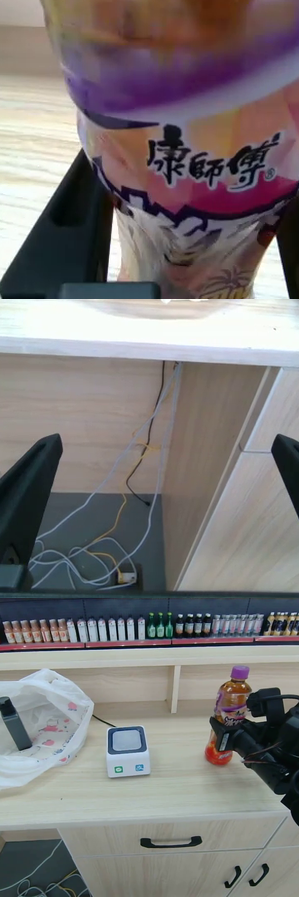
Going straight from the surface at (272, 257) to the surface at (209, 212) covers 14.2 cm.
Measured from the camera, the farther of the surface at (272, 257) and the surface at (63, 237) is the surface at (272, 257).
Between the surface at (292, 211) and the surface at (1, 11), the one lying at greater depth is the surface at (1, 11).
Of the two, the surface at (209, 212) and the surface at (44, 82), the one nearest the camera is the surface at (209, 212).
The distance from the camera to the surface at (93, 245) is 7.9 cm.
